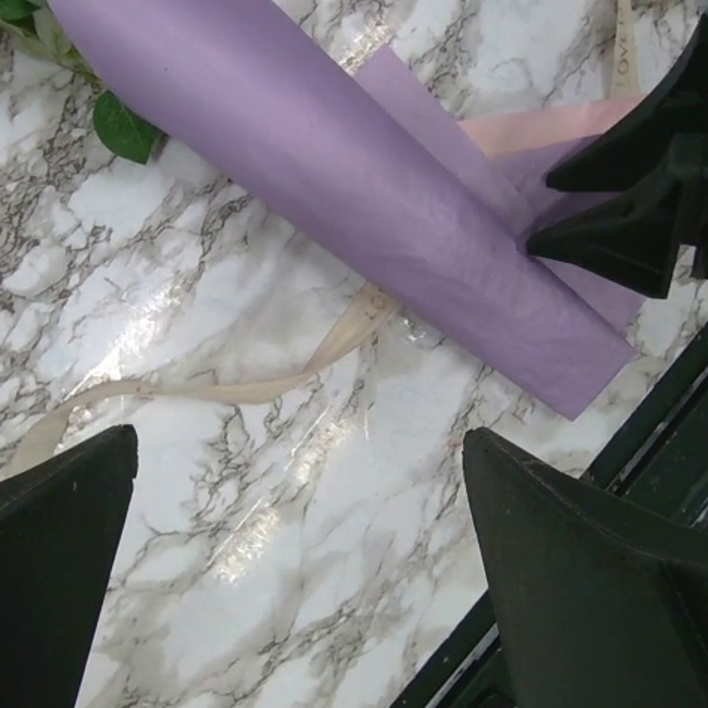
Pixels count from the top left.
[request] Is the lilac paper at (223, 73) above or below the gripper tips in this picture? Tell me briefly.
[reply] The lilac paper at (223, 73) appears above the gripper tips in the picture.
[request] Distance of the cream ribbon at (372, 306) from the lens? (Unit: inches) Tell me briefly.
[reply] Close to 14.9 inches.
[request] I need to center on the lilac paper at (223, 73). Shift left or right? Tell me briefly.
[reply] For the lilac paper at (223, 73), it's left.
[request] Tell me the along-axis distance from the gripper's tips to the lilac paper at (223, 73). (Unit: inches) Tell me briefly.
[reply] 7.4 inches from the fingertips.
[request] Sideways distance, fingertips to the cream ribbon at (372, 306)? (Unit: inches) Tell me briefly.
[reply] For the cream ribbon at (372, 306): 1.5 inches right.
